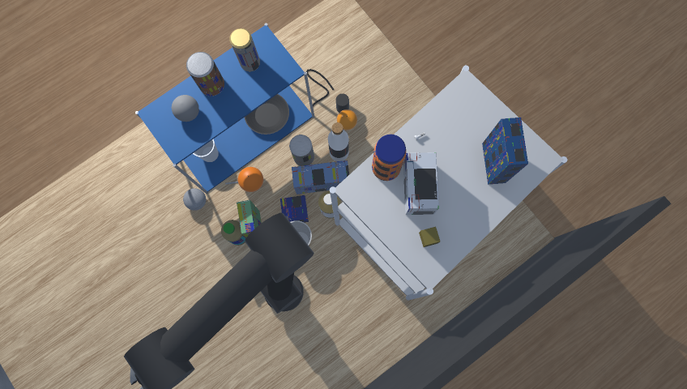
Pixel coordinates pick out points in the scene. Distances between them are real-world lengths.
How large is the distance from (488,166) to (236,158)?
0.828 meters

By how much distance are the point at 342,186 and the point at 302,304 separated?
532 millimetres

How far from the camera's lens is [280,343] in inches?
62.42

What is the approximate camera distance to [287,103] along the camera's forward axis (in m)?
1.737

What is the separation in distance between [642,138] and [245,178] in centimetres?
195.0

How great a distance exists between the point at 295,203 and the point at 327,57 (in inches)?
19.78

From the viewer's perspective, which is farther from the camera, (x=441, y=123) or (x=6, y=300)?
(x=6, y=300)

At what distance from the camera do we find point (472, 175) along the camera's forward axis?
122.0cm

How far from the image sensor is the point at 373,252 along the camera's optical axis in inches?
63.86

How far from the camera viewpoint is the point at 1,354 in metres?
1.589

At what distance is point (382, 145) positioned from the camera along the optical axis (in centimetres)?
108.6

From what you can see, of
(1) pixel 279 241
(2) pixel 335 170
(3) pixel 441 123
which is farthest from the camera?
(2) pixel 335 170

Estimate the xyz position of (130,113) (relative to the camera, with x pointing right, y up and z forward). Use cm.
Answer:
(-102.3, 38.8, 262.4)

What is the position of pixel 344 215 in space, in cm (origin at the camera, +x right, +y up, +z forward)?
(0.3, -5.6, 142.5)

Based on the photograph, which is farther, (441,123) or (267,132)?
(267,132)

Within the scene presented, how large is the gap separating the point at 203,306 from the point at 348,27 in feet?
3.777

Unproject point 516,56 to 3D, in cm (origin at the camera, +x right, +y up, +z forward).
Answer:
(84.4, 67.4, 266.2)

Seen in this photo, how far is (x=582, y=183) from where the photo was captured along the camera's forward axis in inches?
99.24

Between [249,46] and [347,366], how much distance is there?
36.25 inches

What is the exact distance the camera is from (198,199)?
161.9 cm

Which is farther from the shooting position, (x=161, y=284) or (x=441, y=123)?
(x=161, y=284)

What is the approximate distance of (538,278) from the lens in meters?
1.219

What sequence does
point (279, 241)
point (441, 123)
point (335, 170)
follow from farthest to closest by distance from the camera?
point (335, 170), point (441, 123), point (279, 241)
